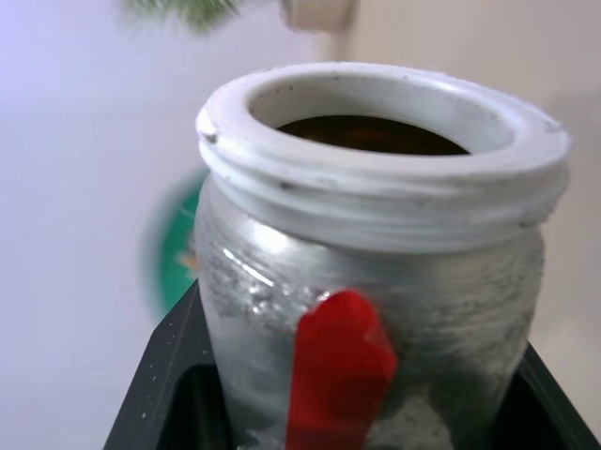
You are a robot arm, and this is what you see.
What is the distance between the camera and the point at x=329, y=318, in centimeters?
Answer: 5.5 centimeters
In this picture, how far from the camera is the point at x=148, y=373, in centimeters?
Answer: 6.0 centimeters
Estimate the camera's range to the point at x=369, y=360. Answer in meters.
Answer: 0.051 meters
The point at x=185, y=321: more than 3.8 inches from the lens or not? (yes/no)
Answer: no
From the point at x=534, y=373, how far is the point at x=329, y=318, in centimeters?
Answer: 3.9 centimeters
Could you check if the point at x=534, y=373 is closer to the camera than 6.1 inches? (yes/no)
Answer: yes
